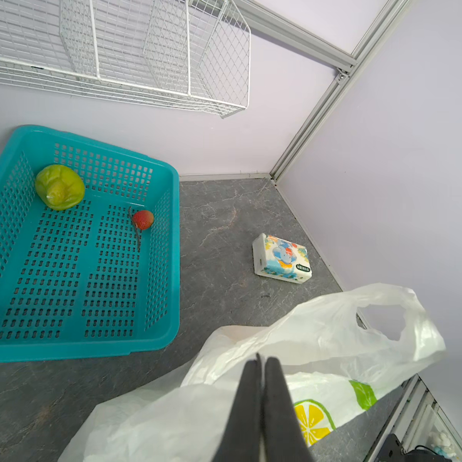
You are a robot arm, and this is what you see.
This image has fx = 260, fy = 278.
Q: How wide is the cartoon packet, so I know how far to open the claw? (Unit: cm) Number only.
A: 9.4
Q: Please, the length of the cartoon packet? (Unit: cm) Number only.
A: 14.9
Q: depth of the cartoon packet
(Unit: cm) Number only.
A: 62.9
